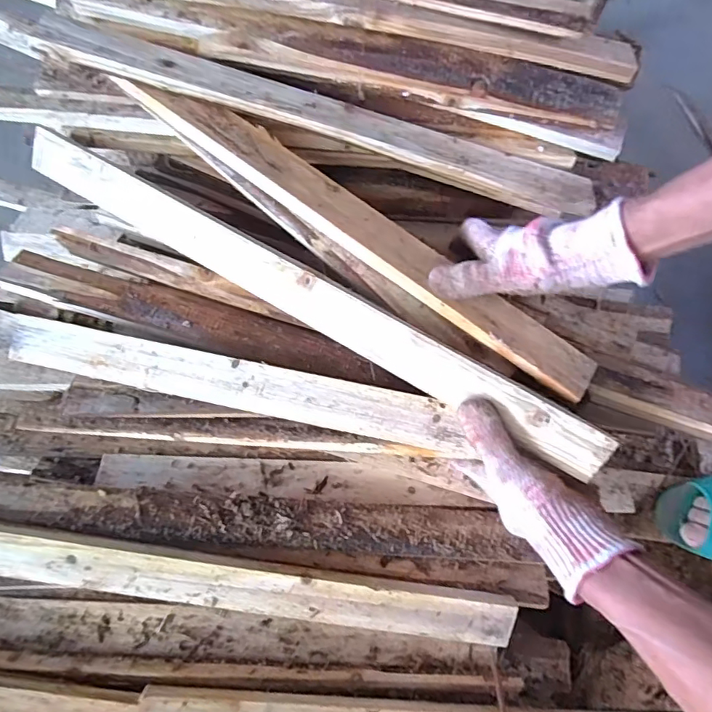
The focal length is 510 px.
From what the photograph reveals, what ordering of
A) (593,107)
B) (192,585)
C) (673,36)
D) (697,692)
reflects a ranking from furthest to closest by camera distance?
(673,36)
(593,107)
(192,585)
(697,692)

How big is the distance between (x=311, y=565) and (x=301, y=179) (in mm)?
329

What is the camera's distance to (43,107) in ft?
1.640

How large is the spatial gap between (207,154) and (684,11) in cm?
176.9

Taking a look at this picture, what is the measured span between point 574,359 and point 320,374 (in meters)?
0.204

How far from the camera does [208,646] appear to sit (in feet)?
1.397

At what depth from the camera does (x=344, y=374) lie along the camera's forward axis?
44.0cm

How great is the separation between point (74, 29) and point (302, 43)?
19.7cm

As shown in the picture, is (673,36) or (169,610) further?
(673,36)

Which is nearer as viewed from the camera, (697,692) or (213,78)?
(697,692)

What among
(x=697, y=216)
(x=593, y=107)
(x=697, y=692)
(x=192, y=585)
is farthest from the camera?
(x=593, y=107)

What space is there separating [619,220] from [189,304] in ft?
1.176

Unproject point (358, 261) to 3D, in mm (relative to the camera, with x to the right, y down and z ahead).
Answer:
(2, -79, 428)

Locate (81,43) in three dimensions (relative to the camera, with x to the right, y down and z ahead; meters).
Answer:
(-0.236, -0.268, 0.439)

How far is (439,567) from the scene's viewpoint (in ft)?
1.496

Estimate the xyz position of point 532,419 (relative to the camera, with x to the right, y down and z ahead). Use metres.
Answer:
(0.131, 0.047, 0.380)

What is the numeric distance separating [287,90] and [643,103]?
137.7cm

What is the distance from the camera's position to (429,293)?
1.318 ft

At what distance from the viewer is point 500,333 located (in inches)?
15.56

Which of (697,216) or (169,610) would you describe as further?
(169,610)

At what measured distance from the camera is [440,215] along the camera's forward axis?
54.8 cm

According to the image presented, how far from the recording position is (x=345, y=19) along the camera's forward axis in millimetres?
455

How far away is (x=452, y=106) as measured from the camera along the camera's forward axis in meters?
0.476
